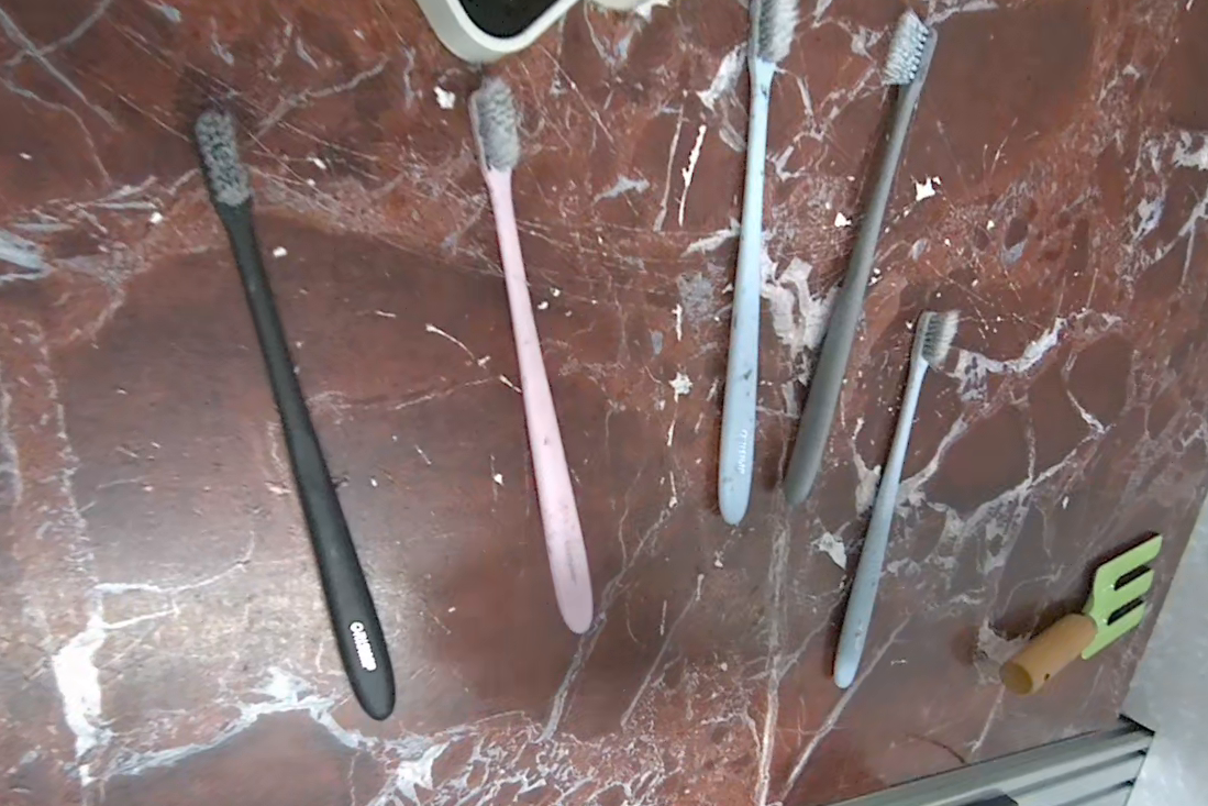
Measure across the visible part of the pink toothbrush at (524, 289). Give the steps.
Real size ≈ 18.5 cm
Edge pixels: (488, 79), (583, 633)
Size in the image = √((583 − 488)² + (633 − 79)²) = 562 px
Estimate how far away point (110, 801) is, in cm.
23.4
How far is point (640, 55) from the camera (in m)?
0.244
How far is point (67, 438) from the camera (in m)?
0.200
